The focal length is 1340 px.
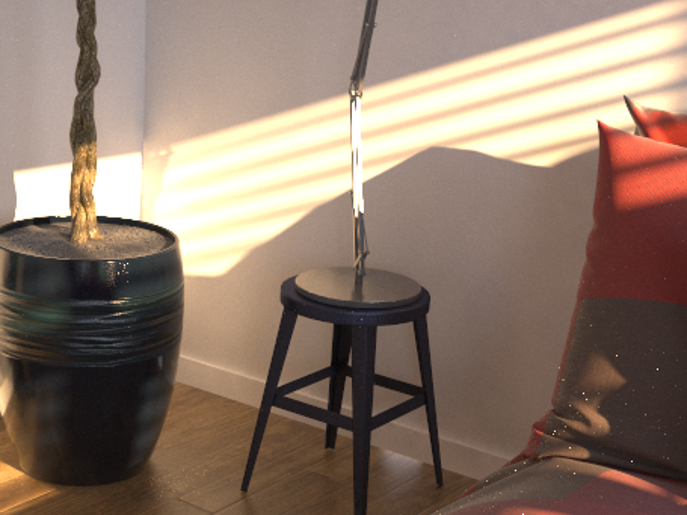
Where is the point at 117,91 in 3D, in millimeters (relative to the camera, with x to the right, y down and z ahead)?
(-582, -426, 3536)

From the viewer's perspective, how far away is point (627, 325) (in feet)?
6.91

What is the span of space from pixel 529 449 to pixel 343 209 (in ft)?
4.16

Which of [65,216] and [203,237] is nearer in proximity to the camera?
[65,216]

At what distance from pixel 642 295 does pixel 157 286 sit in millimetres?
1205

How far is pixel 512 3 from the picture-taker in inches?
116

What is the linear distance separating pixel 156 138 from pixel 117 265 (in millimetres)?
830

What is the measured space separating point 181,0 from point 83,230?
78 centimetres

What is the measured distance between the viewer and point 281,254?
3439 mm

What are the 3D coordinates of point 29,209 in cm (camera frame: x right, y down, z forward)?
(-77, -12, 337)

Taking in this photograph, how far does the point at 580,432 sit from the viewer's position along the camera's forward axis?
2087 mm

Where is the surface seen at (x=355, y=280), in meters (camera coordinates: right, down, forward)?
(0.03, 0.05, 2.97)

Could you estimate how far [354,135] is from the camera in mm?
2980

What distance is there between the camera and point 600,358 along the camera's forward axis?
2114mm

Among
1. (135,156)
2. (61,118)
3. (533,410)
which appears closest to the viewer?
(533,410)

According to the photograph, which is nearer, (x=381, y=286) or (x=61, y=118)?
(x=381, y=286)

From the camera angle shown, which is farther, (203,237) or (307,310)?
(203,237)

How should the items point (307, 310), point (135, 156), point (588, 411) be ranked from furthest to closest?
point (135, 156), point (307, 310), point (588, 411)

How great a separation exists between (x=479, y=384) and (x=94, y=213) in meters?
0.97

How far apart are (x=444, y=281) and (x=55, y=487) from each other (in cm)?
101

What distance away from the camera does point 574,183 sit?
115 inches

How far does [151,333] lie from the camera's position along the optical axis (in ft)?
9.66

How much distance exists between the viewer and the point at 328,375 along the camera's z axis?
10.5ft
